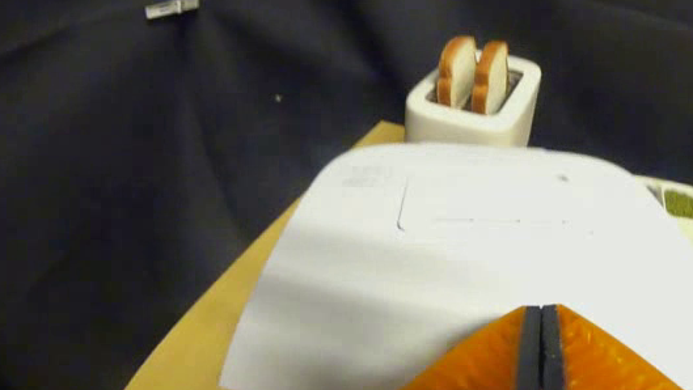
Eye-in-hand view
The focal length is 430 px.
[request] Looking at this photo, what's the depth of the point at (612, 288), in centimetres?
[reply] 17.3
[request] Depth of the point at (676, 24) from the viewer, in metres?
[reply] 0.395
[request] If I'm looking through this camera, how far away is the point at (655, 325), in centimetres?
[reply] 14.6
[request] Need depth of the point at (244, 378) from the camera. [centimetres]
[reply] 16.6
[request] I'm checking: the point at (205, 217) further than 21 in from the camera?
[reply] Yes
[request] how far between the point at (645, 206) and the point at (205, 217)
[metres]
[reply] 0.844
